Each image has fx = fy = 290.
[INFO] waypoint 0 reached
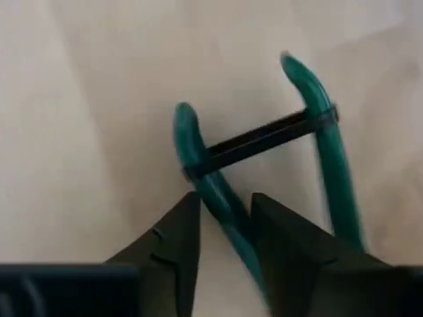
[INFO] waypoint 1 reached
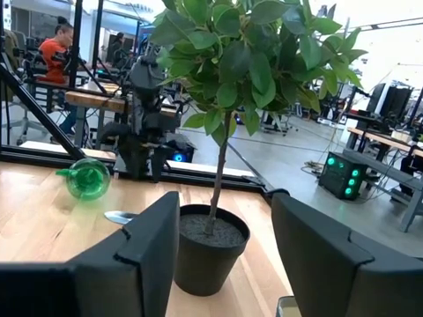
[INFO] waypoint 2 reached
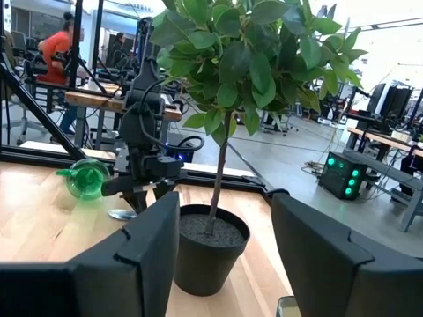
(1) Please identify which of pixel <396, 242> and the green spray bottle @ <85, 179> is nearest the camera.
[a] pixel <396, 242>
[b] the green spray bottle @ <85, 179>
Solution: [b] the green spray bottle @ <85, 179>
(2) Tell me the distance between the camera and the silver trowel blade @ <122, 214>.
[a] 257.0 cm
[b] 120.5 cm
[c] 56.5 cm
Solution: [c] 56.5 cm
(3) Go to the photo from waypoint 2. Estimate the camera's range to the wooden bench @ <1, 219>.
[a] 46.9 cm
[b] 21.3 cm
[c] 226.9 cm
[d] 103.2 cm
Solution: [a] 46.9 cm
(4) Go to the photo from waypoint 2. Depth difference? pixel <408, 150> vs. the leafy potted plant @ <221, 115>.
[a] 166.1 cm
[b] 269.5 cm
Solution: [b] 269.5 cm
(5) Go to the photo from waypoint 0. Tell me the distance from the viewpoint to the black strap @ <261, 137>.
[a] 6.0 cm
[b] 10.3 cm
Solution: [b] 10.3 cm
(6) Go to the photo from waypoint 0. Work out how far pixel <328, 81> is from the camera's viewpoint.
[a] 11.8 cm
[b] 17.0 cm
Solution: [a] 11.8 cm
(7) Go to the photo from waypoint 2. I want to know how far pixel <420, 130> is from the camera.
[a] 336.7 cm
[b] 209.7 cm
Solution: [a] 336.7 cm
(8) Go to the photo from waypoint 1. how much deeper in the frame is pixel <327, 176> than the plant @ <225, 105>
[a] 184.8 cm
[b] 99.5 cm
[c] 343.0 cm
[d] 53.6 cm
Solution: [c] 343.0 cm
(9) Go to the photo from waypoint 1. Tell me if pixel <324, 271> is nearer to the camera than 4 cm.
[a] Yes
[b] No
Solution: [b] No
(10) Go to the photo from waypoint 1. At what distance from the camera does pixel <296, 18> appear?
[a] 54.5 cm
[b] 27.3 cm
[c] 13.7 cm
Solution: [b] 27.3 cm
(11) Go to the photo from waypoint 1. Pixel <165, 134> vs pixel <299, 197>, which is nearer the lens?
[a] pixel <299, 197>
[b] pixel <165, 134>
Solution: [b] pixel <165, 134>
